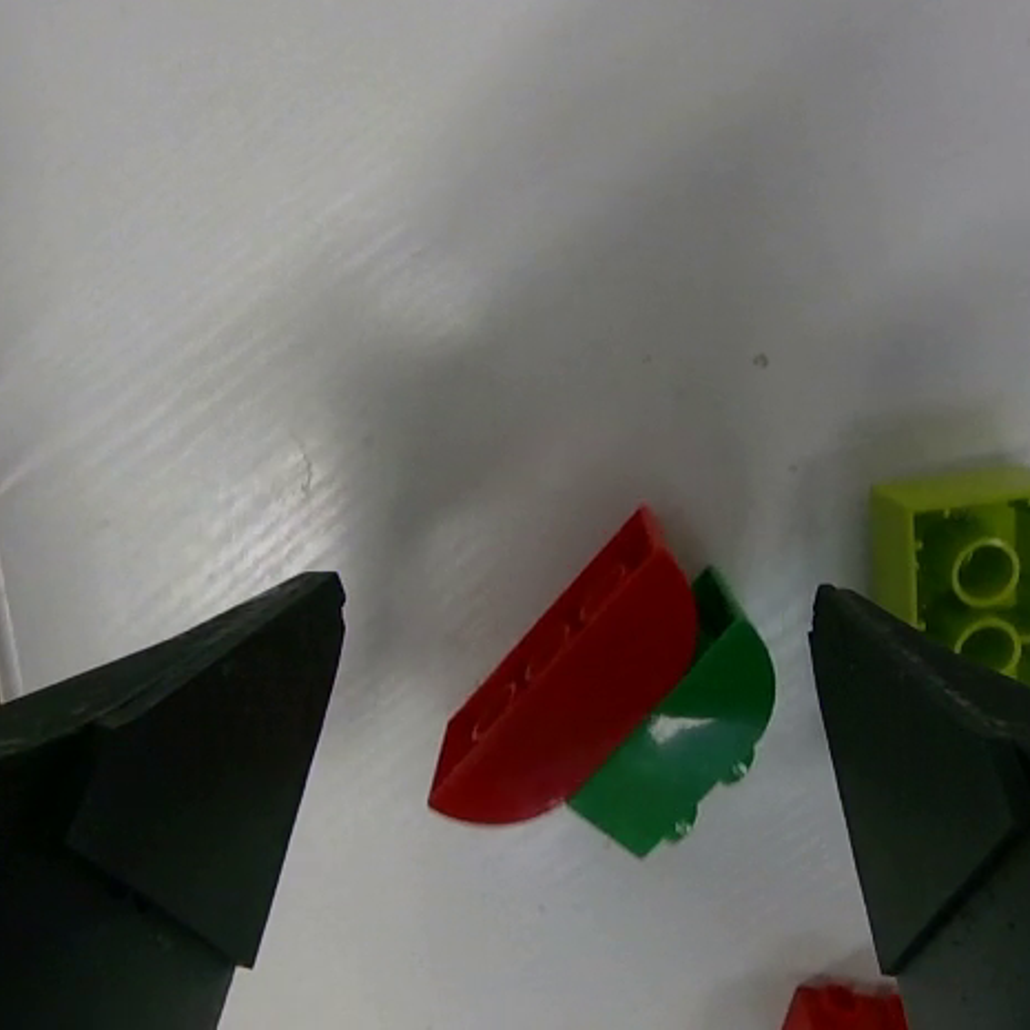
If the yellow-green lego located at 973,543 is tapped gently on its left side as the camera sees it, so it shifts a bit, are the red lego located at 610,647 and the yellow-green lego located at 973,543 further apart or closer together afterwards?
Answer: Further apart
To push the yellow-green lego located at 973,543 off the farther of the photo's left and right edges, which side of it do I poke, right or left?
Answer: Right
